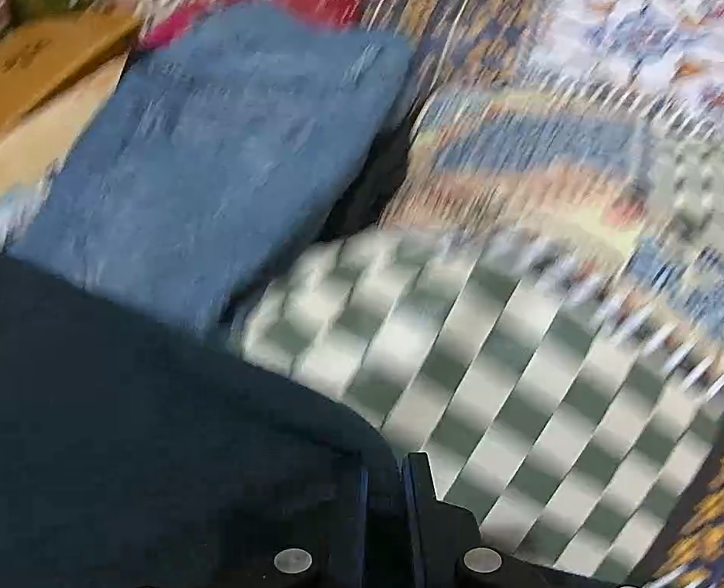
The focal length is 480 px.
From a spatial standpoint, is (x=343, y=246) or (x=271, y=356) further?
(x=343, y=246)

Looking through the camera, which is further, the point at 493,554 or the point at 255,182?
the point at 255,182

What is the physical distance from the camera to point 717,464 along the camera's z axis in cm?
13.6

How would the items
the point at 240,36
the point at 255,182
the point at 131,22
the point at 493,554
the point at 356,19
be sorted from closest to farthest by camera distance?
the point at 493,554, the point at 255,182, the point at 240,36, the point at 356,19, the point at 131,22

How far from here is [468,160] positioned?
0.260 m

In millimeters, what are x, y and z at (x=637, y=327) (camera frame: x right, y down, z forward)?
(97, 10, 149)

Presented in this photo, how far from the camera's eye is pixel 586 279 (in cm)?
15.4

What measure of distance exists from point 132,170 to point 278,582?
0.264 metres

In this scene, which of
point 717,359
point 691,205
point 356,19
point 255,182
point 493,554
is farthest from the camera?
point 356,19

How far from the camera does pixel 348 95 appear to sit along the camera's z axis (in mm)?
282

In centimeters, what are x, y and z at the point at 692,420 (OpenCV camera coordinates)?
(12.1, 4.3, 14.0)

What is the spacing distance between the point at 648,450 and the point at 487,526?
0.211 feet

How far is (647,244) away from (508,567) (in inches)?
5.63

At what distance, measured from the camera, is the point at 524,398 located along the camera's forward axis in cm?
14.9

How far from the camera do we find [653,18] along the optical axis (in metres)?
0.347

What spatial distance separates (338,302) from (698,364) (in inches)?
5.29

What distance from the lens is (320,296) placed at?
15.6 centimetres

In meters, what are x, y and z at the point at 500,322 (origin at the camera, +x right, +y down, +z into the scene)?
(0.045, 0.009, 0.151)

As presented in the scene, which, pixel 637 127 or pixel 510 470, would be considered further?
pixel 637 127

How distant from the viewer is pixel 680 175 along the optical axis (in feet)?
0.643

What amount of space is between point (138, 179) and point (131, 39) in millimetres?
394

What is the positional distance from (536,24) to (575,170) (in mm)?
264

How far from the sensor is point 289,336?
148mm
